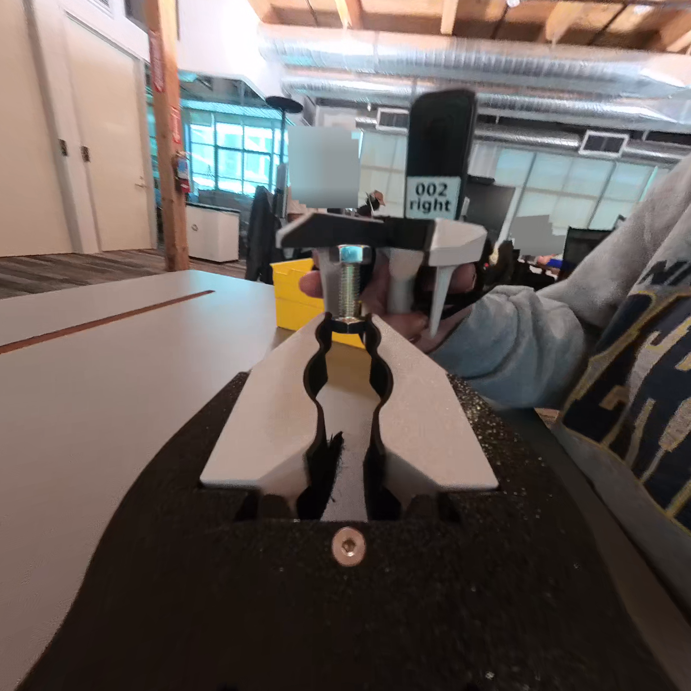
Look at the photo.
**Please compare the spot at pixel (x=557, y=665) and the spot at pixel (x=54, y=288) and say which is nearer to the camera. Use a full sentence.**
Of the spot at pixel (x=557, y=665) and the spot at pixel (x=54, y=288), the camera is closer to the spot at pixel (x=557, y=665).

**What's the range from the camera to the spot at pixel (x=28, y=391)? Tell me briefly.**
The spot at pixel (x=28, y=391) sits 25.6 centimeters from the camera.

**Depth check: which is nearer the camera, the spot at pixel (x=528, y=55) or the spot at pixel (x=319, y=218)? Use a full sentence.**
Between the spot at pixel (x=528, y=55) and the spot at pixel (x=319, y=218), the one more in the foreground is the spot at pixel (x=319, y=218).

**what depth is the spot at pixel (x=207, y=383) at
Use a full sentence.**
From the viewpoint of this photo, the spot at pixel (x=207, y=383) is 31.1 centimeters away.

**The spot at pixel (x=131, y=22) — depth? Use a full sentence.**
The range from the camera to the spot at pixel (x=131, y=22) is 355.6 centimeters.

